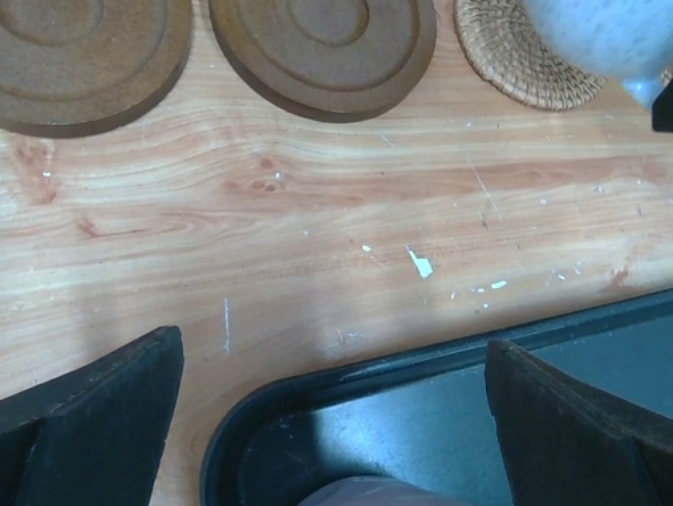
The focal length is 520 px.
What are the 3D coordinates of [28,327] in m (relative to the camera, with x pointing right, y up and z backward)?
(-0.114, -0.028, -0.189)

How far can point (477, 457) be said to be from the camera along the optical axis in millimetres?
228

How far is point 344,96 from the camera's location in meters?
0.238

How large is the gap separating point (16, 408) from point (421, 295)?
18.1 centimetres

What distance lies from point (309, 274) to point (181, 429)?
0.082 metres

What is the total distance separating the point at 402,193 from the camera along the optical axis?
0.813 ft

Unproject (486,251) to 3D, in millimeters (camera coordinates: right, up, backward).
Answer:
(73, 0, -255)

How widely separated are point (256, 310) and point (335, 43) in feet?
0.427

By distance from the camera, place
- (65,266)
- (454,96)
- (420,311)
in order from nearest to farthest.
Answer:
(65,266) < (420,311) < (454,96)

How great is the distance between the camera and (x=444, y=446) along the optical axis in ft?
0.735

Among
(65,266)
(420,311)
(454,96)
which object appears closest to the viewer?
(65,266)

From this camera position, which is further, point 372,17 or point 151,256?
point 372,17

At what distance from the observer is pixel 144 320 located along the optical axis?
20.2cm

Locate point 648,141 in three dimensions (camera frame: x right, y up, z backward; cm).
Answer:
(18.1, 6.5, -30.3)

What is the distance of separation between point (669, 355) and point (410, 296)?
15.3 cm

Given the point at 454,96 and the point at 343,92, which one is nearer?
the point at 343,92

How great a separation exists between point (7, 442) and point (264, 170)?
0.173m

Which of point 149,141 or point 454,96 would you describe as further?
point 454,96

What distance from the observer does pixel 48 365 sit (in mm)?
188

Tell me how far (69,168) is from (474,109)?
19.2 centimetres

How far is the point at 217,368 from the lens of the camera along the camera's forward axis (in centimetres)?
20.6

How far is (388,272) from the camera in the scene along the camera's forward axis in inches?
9.33

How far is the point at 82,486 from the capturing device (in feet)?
0.295
